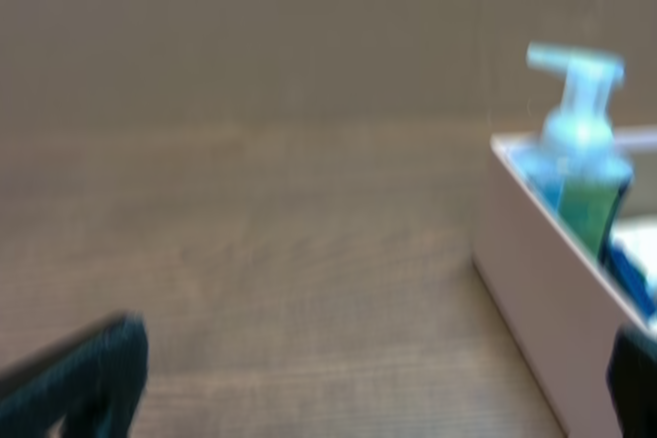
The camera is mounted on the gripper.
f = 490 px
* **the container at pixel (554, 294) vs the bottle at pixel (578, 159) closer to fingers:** the container
